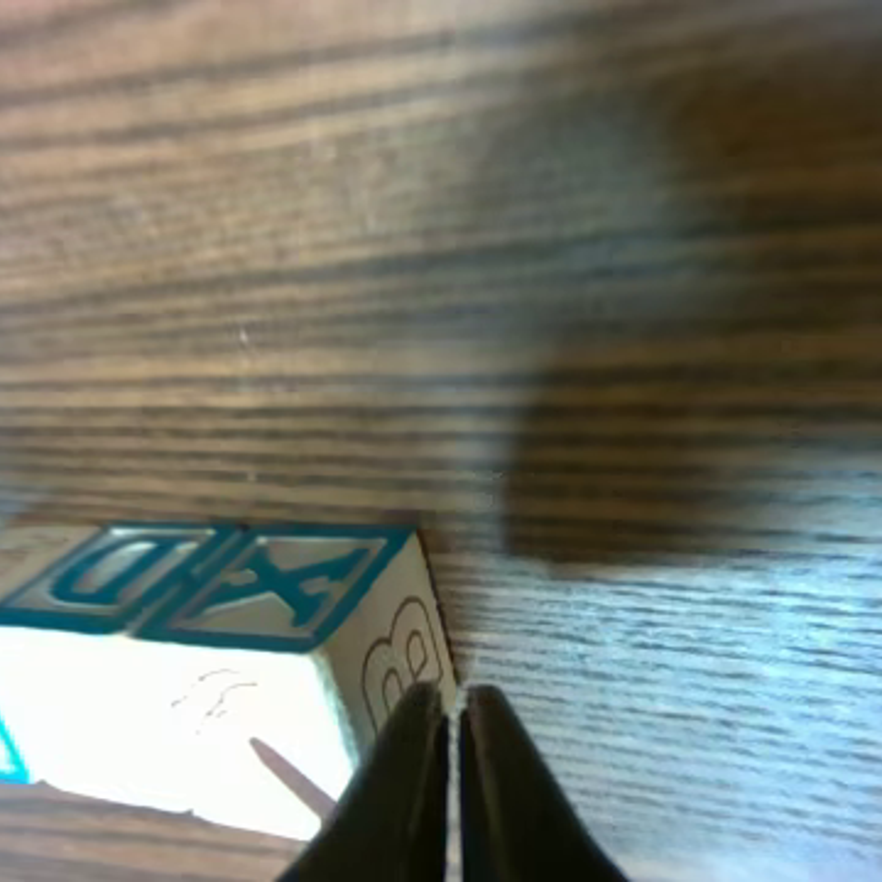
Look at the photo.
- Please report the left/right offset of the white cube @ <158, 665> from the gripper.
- 0.037 m left
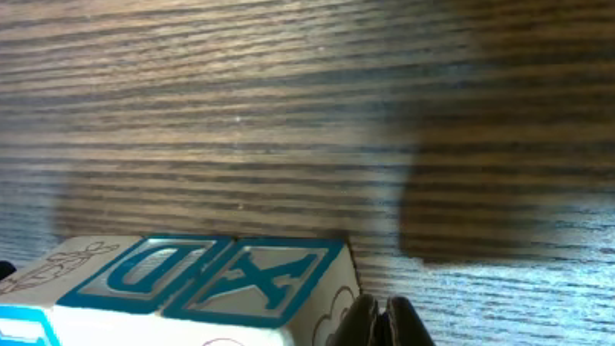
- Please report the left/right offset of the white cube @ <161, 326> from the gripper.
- 0.042 m left
